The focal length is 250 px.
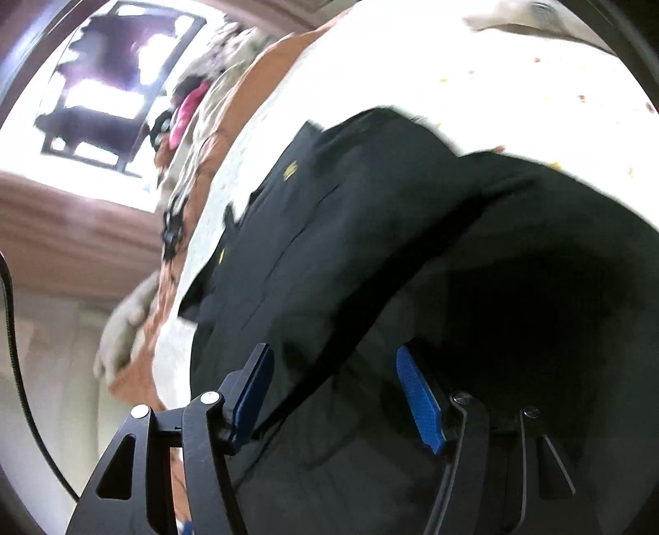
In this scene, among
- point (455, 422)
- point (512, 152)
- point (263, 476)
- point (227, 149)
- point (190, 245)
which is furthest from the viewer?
point (190, 245)

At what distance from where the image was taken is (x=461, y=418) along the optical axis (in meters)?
0.06

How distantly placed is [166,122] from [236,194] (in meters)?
1.67

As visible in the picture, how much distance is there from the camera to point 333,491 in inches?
4.87

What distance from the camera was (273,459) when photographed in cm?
17.4

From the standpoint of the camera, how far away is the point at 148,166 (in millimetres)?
1559

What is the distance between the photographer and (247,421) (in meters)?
0.07

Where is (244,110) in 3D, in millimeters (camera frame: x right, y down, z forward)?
(-187, -372, 428)

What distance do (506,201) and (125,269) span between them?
1727 mm

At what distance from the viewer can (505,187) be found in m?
0.09

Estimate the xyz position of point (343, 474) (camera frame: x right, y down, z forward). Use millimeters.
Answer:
(7, 117, 124)

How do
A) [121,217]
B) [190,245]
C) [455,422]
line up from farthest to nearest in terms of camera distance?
[121,217] > [190,245] > [455,422]

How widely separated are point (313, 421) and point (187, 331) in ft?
1.73

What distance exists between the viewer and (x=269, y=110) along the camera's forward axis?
391 mm

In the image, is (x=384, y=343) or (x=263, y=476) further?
(x=263, y=476)

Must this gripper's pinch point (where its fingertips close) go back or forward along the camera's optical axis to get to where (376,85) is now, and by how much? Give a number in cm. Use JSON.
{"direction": "forward", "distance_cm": 5.4}

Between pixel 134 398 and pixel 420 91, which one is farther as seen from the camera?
pixel 134 398

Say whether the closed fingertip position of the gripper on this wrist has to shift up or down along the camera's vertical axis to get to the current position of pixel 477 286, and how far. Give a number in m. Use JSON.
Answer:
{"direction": "up", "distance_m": 0.036}

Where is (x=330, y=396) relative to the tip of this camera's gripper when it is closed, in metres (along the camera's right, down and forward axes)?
(-0.002, 0.034, 0.018)

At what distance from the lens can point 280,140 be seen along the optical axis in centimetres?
32.4

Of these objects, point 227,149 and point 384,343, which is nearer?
point 384,343

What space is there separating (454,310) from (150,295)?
128.1 centimetres

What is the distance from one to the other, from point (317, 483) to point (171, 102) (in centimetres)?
183.1

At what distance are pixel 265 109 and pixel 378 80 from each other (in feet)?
1.06

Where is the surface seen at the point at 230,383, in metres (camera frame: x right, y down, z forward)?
(-0.038, 0.038, 0.085)

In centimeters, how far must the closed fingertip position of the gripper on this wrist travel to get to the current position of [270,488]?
16.1

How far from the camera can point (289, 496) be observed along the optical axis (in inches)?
5.84
